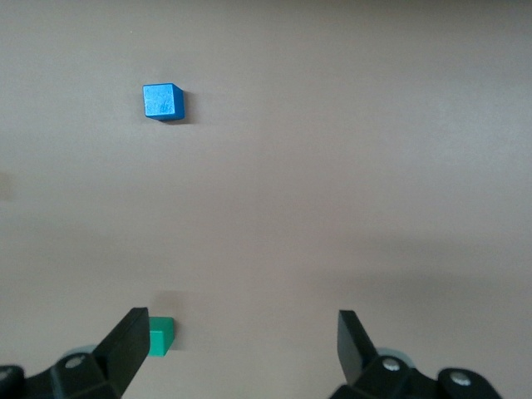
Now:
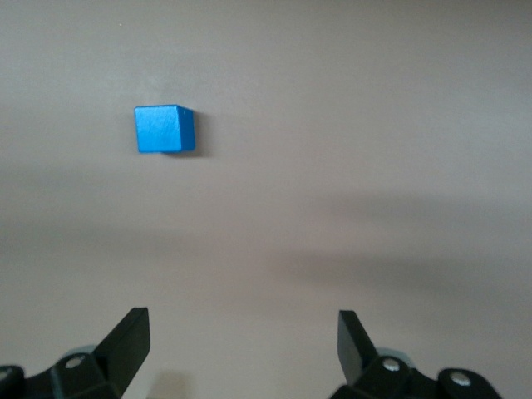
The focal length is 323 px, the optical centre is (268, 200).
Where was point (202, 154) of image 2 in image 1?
[190, 120]
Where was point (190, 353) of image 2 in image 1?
[183, 273]
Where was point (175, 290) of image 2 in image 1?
[171, 223]
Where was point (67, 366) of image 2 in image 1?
on the gripper
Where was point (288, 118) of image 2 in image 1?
[249, 94]
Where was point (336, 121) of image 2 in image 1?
[281, 95]
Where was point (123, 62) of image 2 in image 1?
[133, 58]
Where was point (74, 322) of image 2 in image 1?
[93, 254]
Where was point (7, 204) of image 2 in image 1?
[44, 163]
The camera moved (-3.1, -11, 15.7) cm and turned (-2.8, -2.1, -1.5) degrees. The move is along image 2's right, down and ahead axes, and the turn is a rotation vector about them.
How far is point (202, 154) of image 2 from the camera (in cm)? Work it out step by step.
In image 1: (190, 120)
Lens distortion: small
With the camera's turn undone = (190, 120) rotated by (2.8, 2.1, 1.5) degrees = (204, 102)
Parallax in y = 102 - 154 = -52 px
Pixels from centre = 102 - 200 = -98 px
Depth = (focal length * move down - pixels from centre * move ahead) / parallax = (323 * (-11) - (-98) * 15.7) / (-52) = (-3553 - (-1538.6)) / (-52) = -2014.4 / (-52) = 38.7 cm
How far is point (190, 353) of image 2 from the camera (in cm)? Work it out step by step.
In image 1: (183, 273)
Lens distortion: small
With the camera's turn undone = (183, 273) rotated by (2.8, 2.1, 1.5) degrees = (195, 254)
Parallax in y = 254 - 353 = -99 px
Pixels from centre = 254 - 200 = 54 px
Depth = (focal length * move down - pixels from centre * move ahead) / parallax = (323 * (-11) - 54 * 15.7) / (-99) = (-3553 - 847.8) / (-99) = -4400.8 / (-99) = 44.5 cm
